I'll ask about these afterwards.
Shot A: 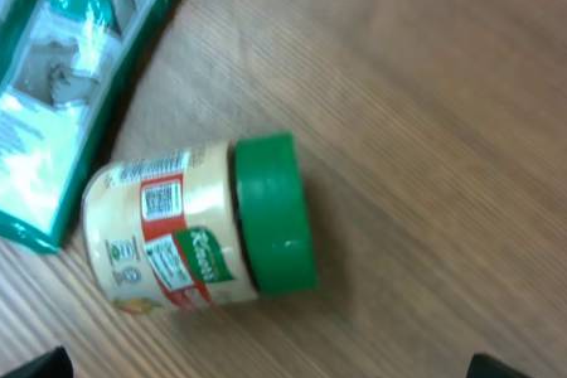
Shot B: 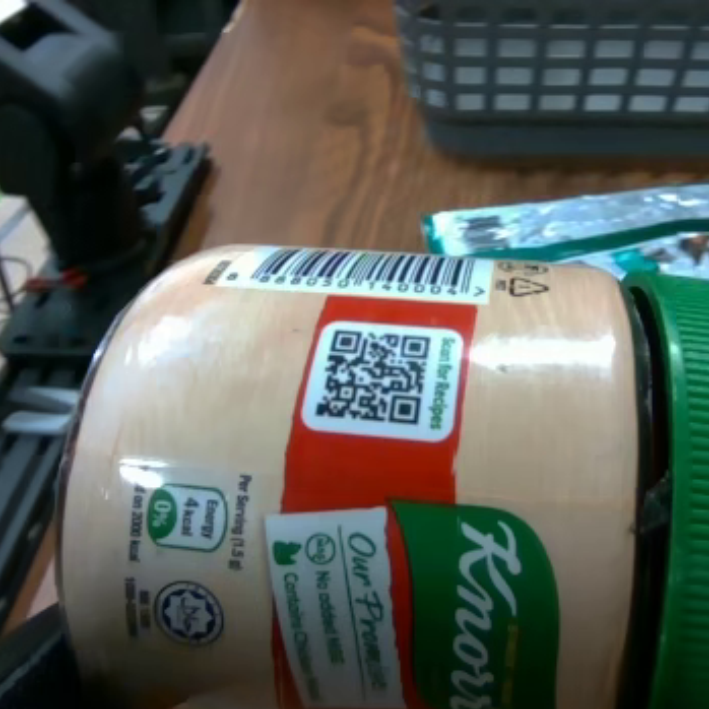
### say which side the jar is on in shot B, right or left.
right

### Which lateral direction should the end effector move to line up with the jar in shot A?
left

